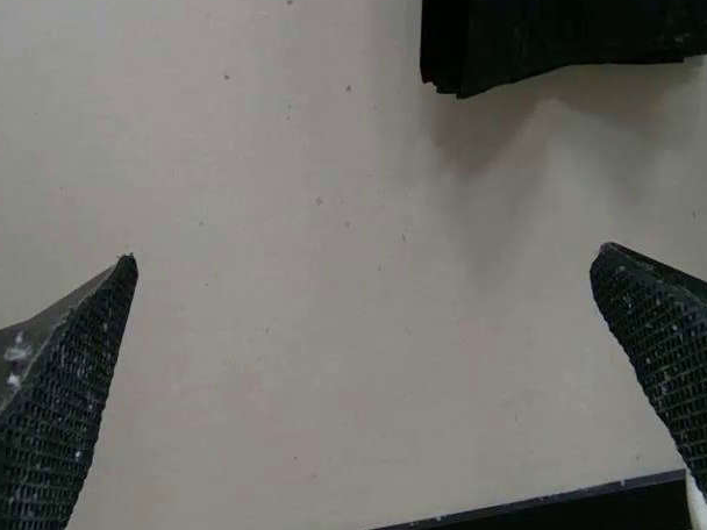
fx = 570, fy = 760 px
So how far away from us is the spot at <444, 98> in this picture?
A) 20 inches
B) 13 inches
A
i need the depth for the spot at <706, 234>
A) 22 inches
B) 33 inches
A
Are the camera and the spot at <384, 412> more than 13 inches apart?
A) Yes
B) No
A
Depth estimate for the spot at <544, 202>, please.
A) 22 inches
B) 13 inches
A
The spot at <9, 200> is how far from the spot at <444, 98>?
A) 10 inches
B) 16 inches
B
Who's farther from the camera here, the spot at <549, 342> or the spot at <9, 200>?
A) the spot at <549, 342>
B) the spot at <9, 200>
A
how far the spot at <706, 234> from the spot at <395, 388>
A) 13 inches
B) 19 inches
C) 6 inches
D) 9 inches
A
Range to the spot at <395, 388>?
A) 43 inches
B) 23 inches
B
